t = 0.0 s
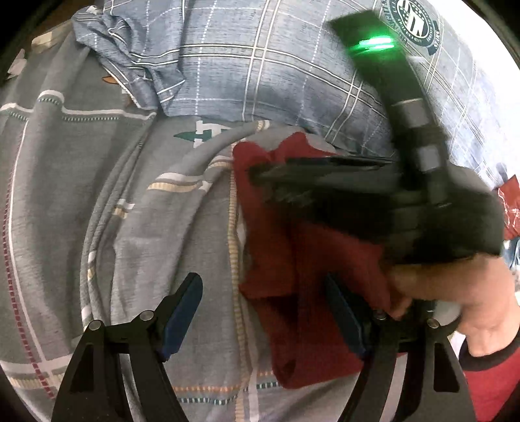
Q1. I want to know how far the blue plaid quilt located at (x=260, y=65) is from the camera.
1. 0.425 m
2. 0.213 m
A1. 2.

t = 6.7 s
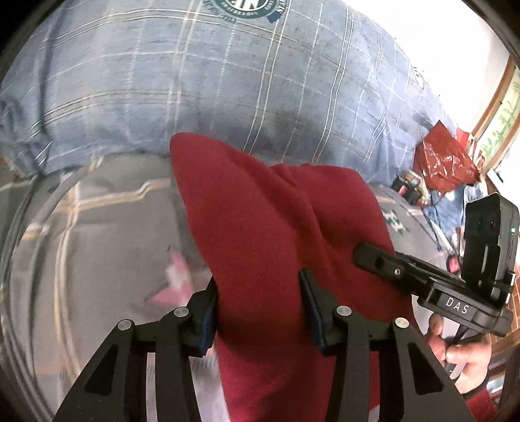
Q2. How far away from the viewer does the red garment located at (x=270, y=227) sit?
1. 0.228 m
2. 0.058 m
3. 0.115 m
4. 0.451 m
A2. 3.

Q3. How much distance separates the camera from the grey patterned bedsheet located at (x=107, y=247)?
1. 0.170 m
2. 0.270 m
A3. 1.

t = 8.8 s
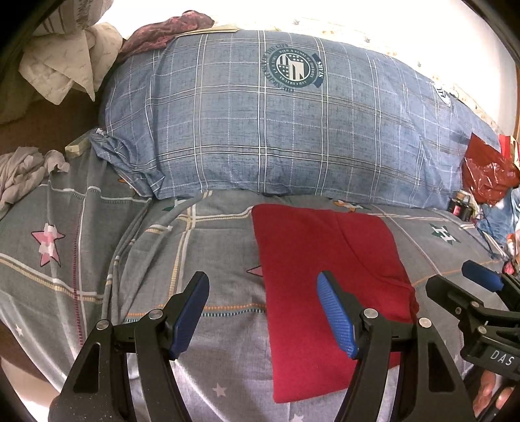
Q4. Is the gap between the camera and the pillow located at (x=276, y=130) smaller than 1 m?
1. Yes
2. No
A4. 1.

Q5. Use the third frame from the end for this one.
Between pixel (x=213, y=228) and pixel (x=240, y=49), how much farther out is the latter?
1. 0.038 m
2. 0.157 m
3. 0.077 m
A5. 1.

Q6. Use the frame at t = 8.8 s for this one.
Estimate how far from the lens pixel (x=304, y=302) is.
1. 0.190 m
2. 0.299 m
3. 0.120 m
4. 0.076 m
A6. 1.

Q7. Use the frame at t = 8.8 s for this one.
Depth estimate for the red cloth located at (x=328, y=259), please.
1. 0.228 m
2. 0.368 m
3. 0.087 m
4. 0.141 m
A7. 1.

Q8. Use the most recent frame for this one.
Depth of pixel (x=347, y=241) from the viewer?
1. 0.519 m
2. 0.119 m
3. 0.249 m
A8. 3.

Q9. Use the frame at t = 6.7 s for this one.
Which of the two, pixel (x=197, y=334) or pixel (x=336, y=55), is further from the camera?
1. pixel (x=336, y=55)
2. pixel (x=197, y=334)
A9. 1.

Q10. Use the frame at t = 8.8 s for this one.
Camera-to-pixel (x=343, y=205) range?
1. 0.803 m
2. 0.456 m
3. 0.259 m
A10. 2.

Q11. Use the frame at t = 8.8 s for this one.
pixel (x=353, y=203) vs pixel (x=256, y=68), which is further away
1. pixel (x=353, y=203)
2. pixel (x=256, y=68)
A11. 1.

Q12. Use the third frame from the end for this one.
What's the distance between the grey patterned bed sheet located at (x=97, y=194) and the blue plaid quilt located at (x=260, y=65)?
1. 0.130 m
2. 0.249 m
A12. 2.

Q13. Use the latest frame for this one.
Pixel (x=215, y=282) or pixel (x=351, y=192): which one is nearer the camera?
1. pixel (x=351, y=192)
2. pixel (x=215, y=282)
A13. 2.

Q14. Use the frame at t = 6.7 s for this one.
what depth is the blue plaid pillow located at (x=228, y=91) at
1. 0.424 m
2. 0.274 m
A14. 2.

